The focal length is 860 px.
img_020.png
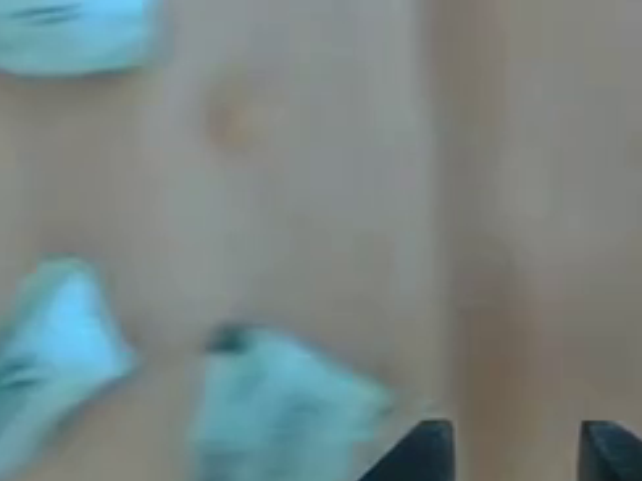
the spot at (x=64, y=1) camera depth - 0.144 m.
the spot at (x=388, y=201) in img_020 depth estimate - 0.131 m.
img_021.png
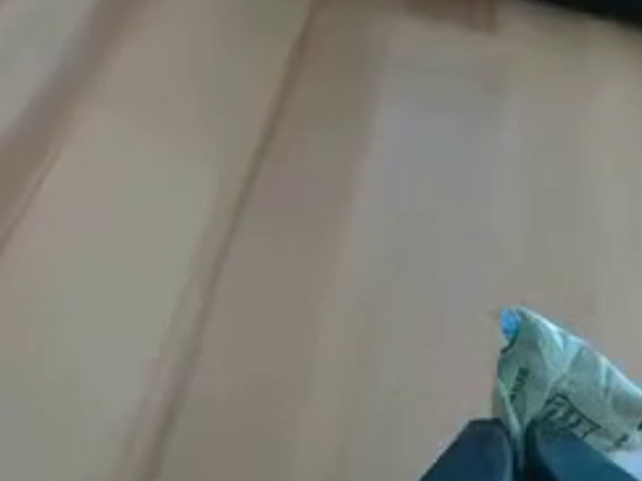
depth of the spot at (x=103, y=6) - 0.322 m.
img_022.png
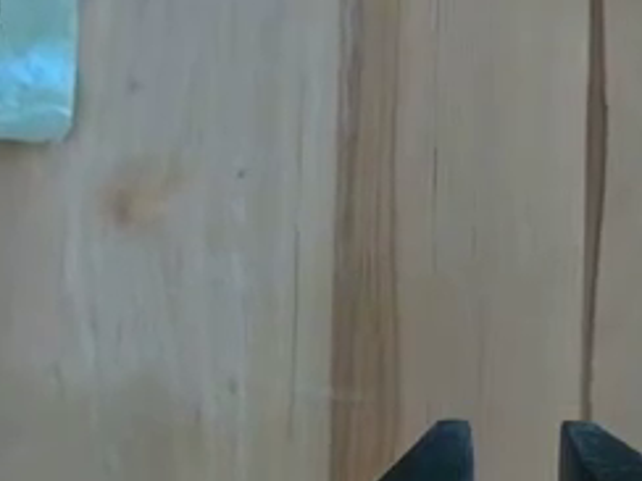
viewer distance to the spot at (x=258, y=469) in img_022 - 0.142 m.
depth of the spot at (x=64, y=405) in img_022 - 0.144 m.
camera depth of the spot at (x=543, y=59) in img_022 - 0.148 m.
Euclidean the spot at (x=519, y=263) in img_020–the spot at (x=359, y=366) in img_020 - 0.030 m.
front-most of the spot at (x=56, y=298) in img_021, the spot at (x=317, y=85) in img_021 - The spot at (x=56, y=298) in img_021.
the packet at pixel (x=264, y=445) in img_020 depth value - 0.133 m.
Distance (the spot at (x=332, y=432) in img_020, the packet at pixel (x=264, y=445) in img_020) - 0.011 m.
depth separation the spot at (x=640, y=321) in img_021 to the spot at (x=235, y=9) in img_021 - 0.085 m.
